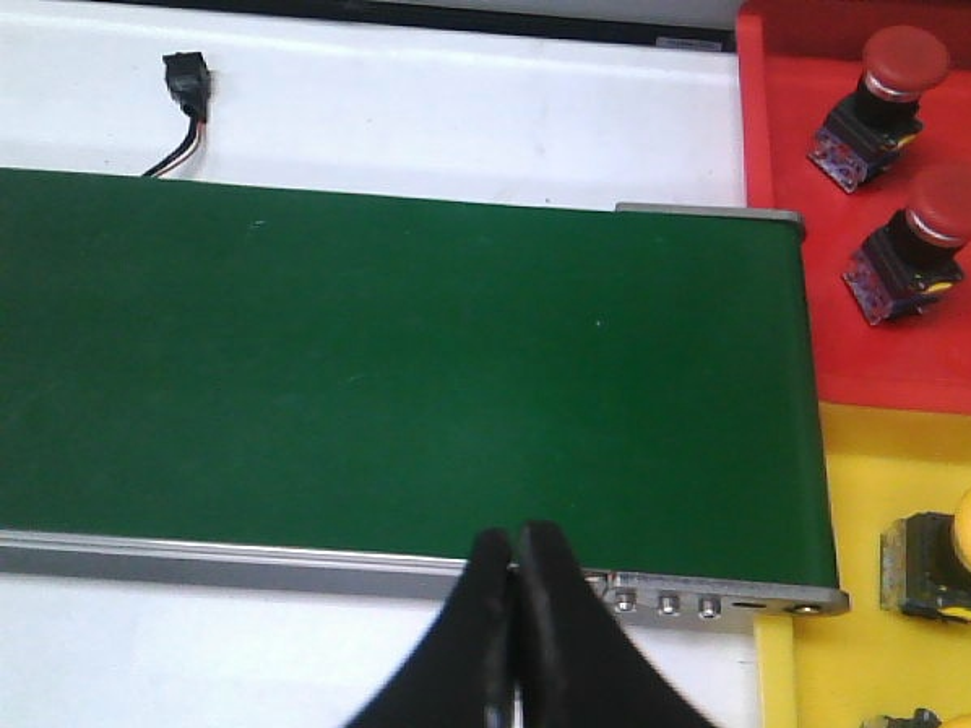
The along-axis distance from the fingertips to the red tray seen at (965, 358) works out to 10.3 inches.
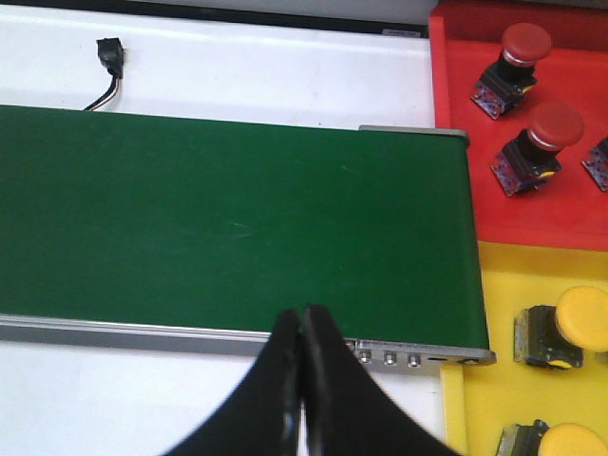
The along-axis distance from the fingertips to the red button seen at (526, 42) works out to 11.5 inches.
